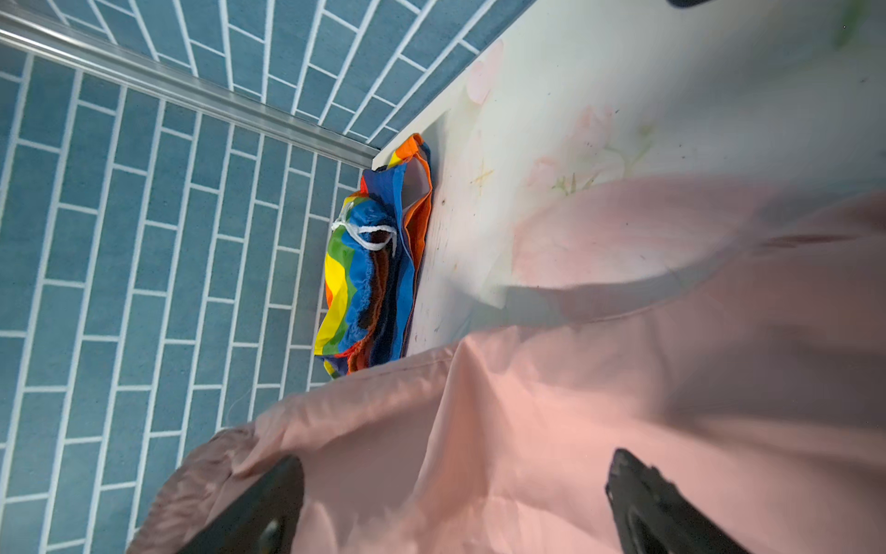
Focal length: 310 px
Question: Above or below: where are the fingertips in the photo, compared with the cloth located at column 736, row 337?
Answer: below

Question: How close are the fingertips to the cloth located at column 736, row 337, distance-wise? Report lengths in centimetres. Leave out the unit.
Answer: 11.4

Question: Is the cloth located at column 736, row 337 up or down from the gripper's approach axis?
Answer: up

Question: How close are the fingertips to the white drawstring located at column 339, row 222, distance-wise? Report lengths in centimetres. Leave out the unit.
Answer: 32.7

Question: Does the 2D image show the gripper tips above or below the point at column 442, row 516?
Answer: above

